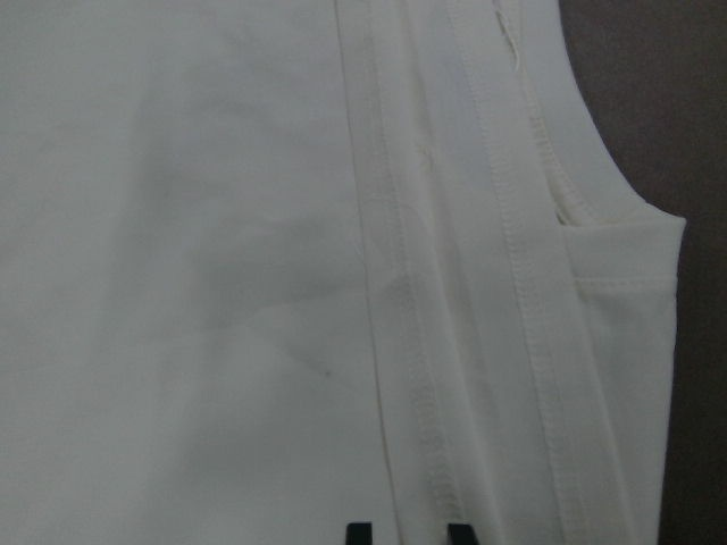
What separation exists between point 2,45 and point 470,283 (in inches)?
12.35

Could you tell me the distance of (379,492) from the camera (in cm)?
17.5

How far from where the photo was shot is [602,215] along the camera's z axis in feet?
0.632

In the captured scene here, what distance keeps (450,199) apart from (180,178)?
12.5 centimetres

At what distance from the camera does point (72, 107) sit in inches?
10.91

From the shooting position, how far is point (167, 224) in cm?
23.5

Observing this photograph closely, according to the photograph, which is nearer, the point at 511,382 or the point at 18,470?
the point at 511,382

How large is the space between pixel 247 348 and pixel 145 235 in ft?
0.250

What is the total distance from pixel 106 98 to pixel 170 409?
17.1 cm

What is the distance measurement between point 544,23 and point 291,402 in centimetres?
19.2

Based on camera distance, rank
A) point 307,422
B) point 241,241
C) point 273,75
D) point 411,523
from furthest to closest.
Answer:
point 273,75, point 241,241, point 307,422, point 411,523

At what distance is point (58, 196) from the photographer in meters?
0.257

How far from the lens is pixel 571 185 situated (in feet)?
0.656

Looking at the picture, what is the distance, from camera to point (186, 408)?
20.1 cm

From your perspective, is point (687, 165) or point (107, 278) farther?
point (107, 278)

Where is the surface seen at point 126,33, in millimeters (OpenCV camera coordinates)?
(-131, -131, 289)

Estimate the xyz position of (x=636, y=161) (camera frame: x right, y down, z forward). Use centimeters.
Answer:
(10.3, -4.1, 19.8)

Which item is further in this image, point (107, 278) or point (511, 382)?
point (107, 278)

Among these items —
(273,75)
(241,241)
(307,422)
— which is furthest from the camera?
(273,75)

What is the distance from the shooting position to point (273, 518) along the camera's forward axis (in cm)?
18.0

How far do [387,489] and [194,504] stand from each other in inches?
2.77

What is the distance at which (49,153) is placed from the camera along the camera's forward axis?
26.9 centimetres

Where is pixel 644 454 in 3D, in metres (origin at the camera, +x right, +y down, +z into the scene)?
(0.086, 0.056, 0.161)
